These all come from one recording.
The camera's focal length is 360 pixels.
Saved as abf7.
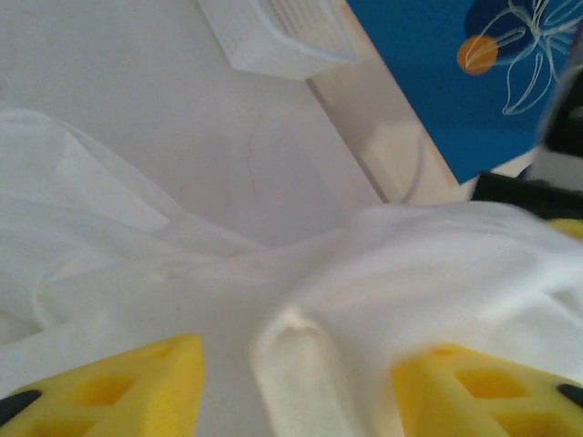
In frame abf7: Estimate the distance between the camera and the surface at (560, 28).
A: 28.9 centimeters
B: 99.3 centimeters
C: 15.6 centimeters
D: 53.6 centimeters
D
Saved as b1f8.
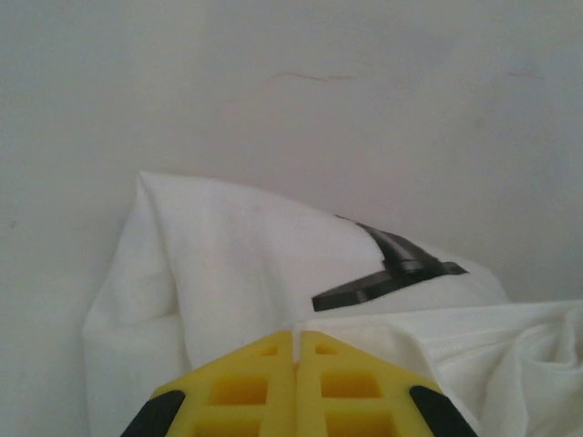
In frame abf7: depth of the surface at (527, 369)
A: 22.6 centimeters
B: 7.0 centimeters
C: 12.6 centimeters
B
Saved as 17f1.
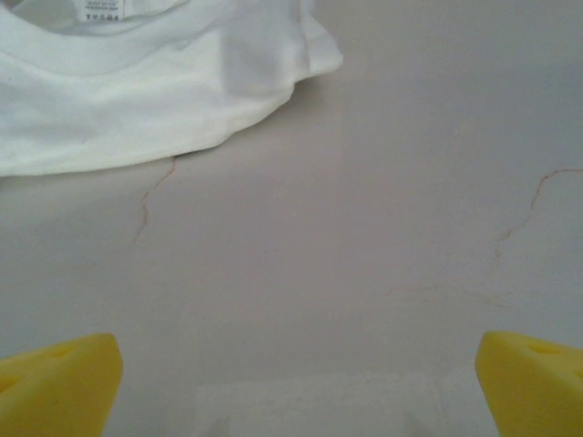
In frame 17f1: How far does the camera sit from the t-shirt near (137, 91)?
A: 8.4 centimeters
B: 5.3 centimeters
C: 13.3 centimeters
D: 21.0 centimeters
D
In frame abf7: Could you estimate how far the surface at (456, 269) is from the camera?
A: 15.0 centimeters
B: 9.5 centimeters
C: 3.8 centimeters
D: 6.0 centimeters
B
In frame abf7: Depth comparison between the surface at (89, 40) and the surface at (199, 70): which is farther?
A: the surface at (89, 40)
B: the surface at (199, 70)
B
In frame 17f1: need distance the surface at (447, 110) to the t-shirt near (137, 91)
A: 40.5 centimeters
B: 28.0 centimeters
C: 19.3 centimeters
C
